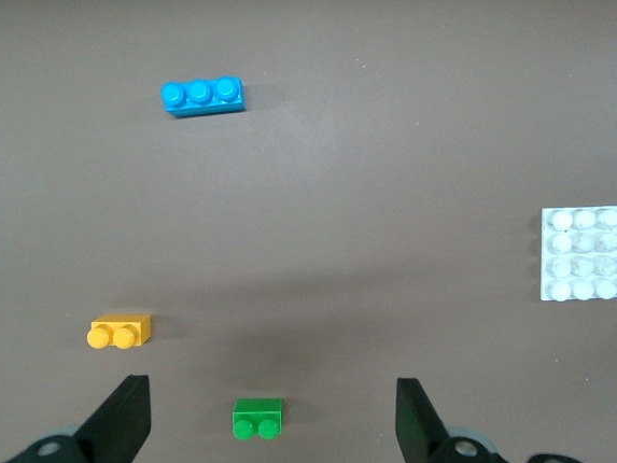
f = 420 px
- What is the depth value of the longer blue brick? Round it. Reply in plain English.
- From the viewpoint of this photo, the longer blue brick is 49 cm away.
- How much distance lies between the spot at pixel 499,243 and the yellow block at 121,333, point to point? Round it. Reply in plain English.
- The distance from the spot at pixel 499,243 to the yellow block at 121,333 is 51 cm.
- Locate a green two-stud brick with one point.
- 260,418
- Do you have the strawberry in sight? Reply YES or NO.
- NO
